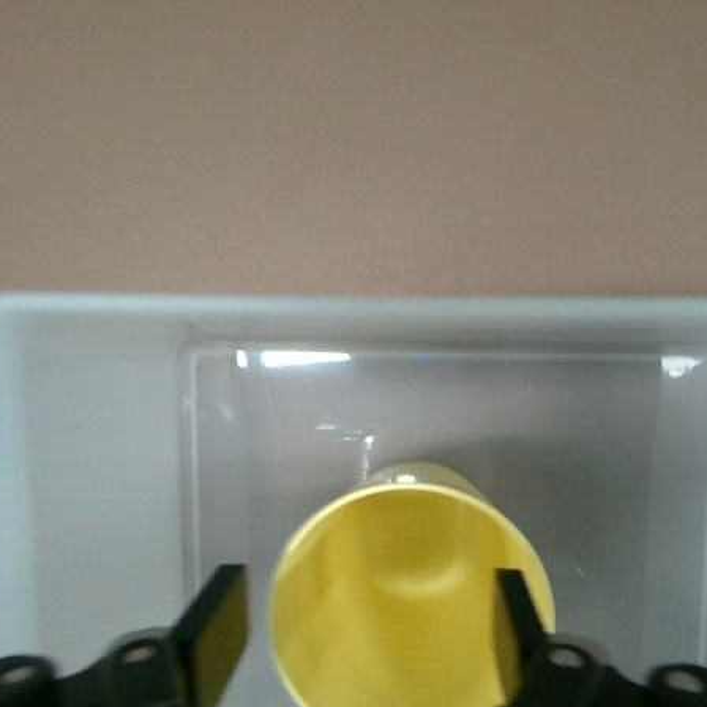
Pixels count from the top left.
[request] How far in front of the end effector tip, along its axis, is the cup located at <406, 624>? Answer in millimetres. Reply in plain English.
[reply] The approach-axis offset between the TCP and the cup located at <406, 624> is 62 mm.
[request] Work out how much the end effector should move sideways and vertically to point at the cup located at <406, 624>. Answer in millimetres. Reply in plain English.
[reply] The end effector points straight at the cup located at <406, 624> after shifting 9 mm right and 33 mm down.
